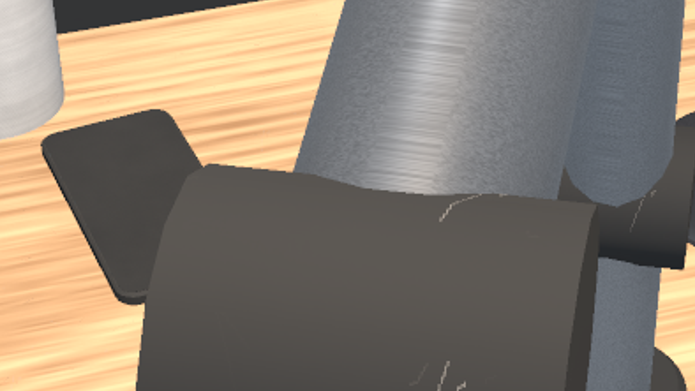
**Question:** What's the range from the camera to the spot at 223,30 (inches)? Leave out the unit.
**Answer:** 47.7

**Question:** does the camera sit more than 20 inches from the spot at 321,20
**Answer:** Yes.

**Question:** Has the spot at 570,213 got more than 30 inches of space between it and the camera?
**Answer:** No.

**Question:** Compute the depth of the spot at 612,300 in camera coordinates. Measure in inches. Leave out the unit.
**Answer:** 33.2

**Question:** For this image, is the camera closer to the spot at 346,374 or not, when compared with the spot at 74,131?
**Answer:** Yes.

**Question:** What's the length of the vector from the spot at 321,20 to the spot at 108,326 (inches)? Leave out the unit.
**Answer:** 11.8

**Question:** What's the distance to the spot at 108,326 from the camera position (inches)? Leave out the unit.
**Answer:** 39.1

